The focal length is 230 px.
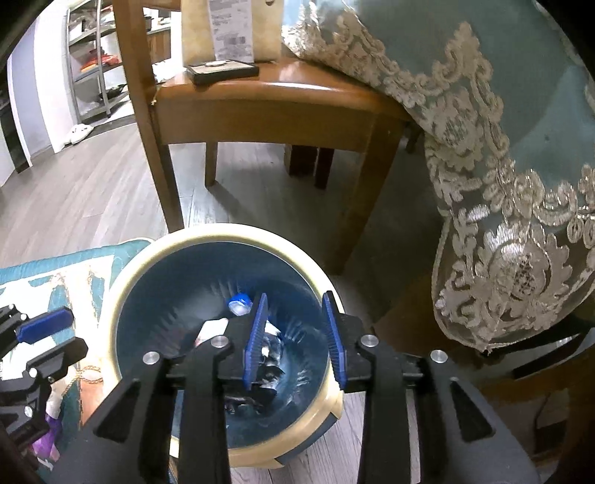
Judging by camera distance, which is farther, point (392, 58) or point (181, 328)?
point (181, 328)

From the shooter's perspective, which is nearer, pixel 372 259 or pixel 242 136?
pixel 242 136

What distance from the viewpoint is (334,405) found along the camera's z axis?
158 mm

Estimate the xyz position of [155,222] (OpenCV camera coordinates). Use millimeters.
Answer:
(-420, -66, 598)

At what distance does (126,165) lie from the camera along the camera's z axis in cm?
77.5

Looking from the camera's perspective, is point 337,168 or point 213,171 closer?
point 213,171

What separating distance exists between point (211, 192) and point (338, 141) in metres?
0.540

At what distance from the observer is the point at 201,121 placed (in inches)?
9.74

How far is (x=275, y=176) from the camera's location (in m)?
0.786

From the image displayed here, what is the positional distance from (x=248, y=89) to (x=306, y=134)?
0.312 ft

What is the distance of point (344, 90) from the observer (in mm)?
210

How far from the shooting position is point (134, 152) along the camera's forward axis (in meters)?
0.845

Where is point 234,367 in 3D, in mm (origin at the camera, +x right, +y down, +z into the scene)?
(-20, 41, 67)

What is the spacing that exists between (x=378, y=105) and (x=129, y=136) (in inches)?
54.00

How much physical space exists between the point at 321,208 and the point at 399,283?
326mm

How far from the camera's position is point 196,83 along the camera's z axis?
200 mm

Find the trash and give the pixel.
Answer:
(260,350)

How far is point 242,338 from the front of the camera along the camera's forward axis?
0.083m
